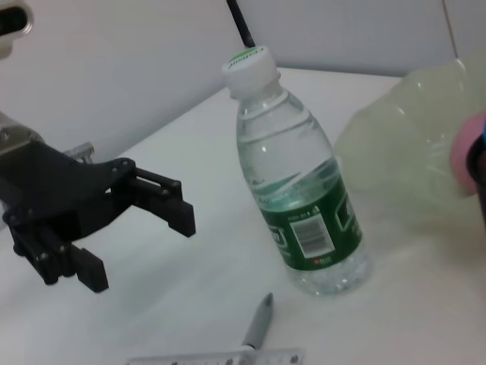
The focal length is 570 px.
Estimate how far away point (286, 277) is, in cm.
44.9
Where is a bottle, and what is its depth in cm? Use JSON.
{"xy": [304, 208], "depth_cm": 36.3}
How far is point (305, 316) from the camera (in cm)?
40.4
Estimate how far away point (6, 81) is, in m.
0.79
